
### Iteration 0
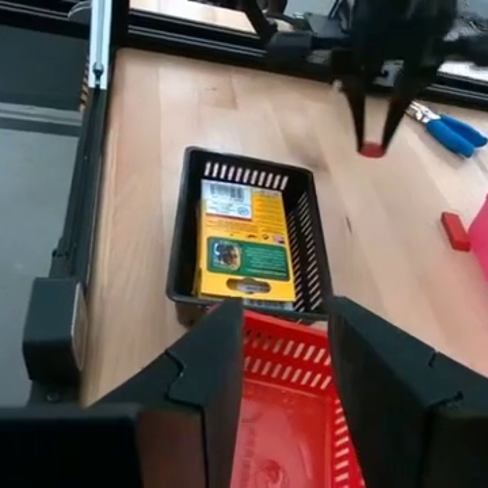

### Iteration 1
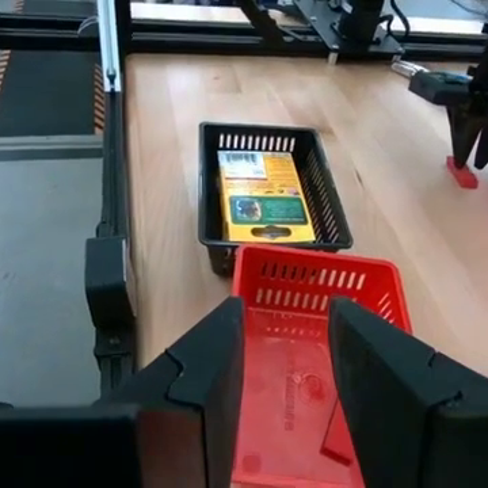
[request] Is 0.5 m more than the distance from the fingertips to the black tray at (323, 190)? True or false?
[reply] true
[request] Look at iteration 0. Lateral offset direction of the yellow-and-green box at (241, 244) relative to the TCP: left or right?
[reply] left

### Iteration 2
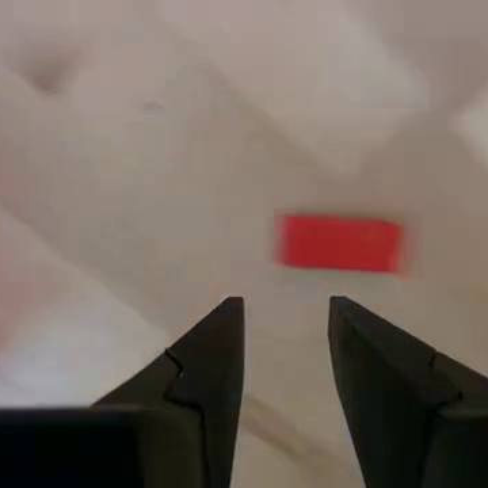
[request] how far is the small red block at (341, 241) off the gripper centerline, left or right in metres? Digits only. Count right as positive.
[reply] 0.025
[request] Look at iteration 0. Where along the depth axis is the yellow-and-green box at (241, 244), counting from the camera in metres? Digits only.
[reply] 0.337
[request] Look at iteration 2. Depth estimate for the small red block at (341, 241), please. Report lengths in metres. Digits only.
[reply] 0.176
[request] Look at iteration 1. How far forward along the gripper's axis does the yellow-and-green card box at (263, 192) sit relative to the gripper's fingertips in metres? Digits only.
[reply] 0.275
